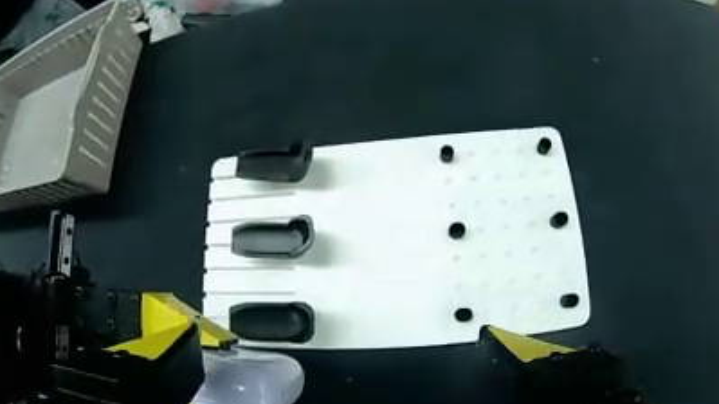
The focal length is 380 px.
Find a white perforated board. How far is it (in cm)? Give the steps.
Position in the image: (386, 280)
Opposite edges: (380, 143), (401, 347)
Apparent size = sqrt((401 - 380)^2 + (347 - 143)^2) = 205 px
Actual size: about 15.6 cm
Distance from the camera = focal length * actual size / apparent size = 380 * 15.6 / 205 = 28.9 cm
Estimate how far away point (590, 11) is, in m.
0.314
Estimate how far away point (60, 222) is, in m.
0.154
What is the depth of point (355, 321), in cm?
26.1
